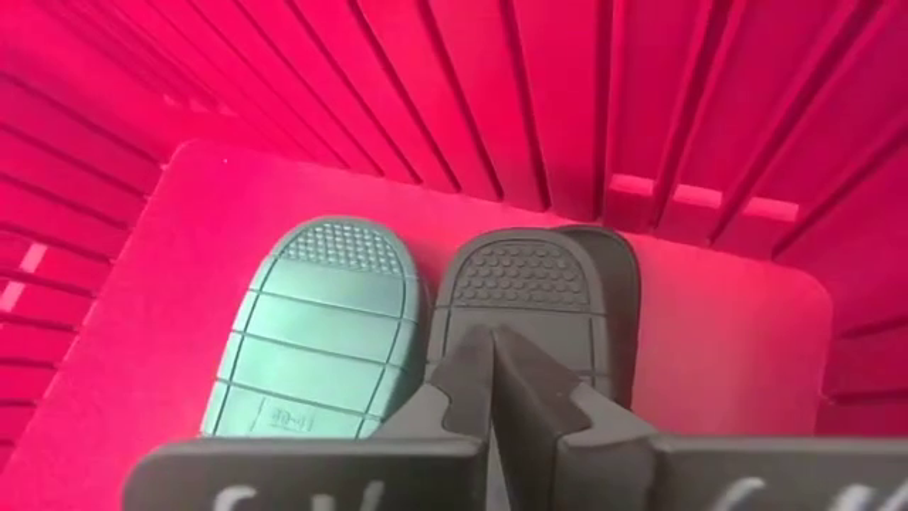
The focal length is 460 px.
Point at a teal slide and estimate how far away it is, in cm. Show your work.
Position in the image: (319, 371)
Opposite edges: (233, 326), (420, 328)
Span in pixels = √((420 - 233)² + (328 - 326)²) = 187 px
Physical span ≈ 10.1 cm
Depth = focal length · physical span / span in pixels = 460 · 10.1 / 187 = 24.8 cm
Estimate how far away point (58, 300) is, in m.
0.37
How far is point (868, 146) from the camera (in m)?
0.15
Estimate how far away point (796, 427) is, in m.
0.23
